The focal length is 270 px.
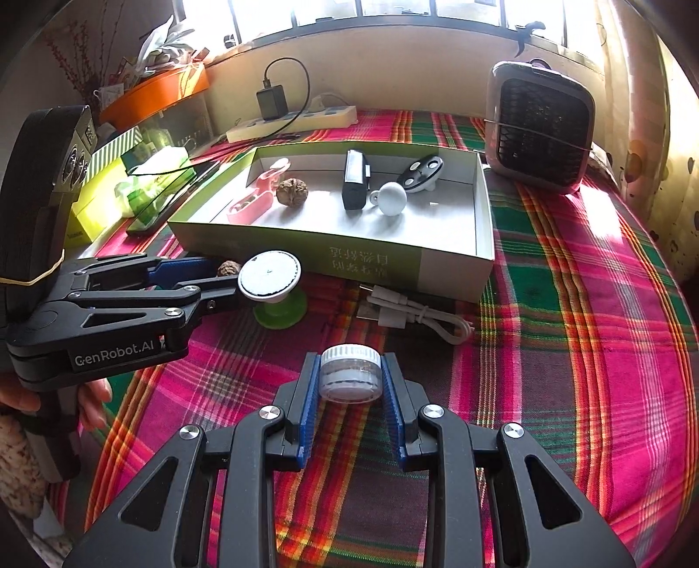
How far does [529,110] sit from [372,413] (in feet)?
0.915

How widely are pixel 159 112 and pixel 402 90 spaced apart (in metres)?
0.494

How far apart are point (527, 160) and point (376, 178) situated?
159mm

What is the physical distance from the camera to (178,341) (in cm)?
8.5

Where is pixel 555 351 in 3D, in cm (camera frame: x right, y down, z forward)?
(11.8, 3.3, 11.6)

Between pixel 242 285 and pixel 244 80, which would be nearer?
pixel 242 285

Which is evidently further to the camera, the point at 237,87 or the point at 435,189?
the point at 237,87

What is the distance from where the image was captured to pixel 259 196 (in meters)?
0.217

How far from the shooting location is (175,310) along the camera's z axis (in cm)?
8.7

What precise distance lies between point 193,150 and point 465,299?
0.633 meters

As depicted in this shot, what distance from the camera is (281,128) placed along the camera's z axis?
15.69 inches

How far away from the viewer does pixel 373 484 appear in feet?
0.307

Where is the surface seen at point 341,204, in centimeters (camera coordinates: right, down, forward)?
(-0.5, -7.6, 22.1)

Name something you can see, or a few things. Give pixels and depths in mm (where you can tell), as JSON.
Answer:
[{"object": "white coiled cable", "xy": [415, 315]}, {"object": "small heater", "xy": [540, 127], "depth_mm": 167}, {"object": "white lid", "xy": [351, 355], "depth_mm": 107}]

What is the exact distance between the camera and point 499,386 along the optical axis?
0.112 m

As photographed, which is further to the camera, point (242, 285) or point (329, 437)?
point (242, 285)

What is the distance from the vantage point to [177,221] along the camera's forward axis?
0.595 feet

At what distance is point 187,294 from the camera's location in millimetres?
103
